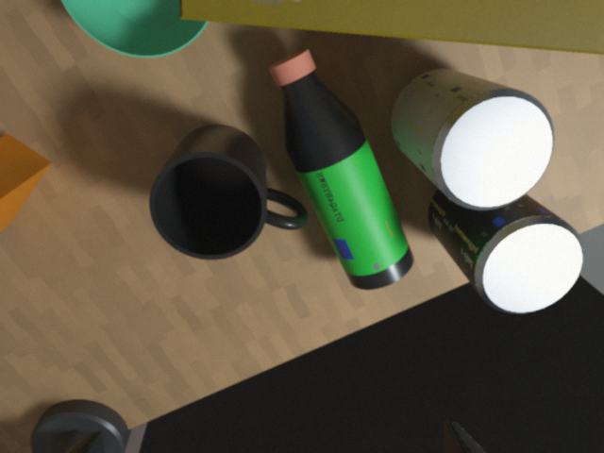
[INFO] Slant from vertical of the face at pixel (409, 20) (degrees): 90
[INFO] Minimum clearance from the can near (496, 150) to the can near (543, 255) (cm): 1.4
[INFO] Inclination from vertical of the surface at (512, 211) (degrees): 0
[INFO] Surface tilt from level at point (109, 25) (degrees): 60
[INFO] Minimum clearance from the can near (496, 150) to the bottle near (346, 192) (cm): 2.2
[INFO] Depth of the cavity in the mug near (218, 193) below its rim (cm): 8.0
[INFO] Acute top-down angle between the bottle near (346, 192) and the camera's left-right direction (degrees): 66
